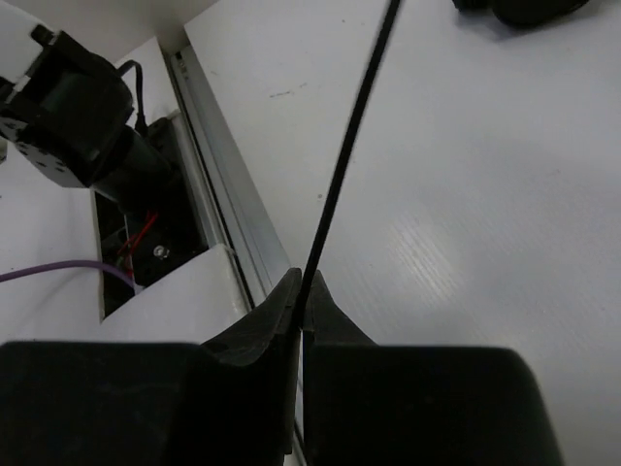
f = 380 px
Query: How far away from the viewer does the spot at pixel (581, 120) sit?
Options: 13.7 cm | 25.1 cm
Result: 25.1 cm
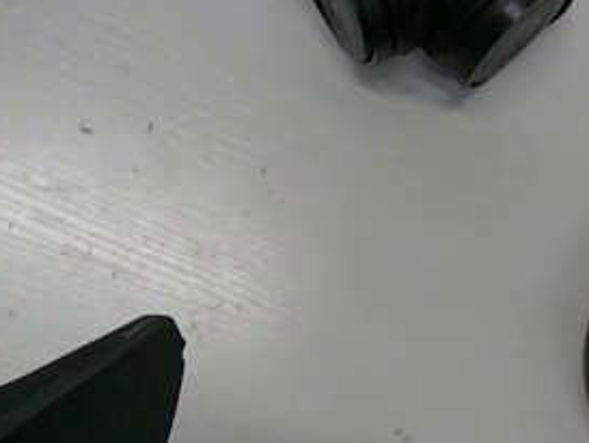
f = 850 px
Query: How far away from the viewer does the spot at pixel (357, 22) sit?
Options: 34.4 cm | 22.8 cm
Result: 34.4 cm
